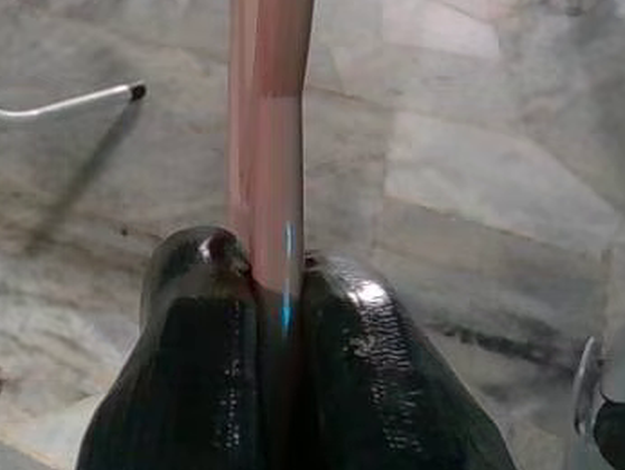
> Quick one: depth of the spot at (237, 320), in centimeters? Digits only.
7.0
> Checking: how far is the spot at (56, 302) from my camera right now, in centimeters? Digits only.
92.3
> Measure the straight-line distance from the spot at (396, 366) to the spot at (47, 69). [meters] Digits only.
1.187
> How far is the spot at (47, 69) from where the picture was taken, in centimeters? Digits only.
113.9
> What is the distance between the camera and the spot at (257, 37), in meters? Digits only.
0.080
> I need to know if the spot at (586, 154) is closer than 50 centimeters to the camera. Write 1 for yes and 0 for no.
0
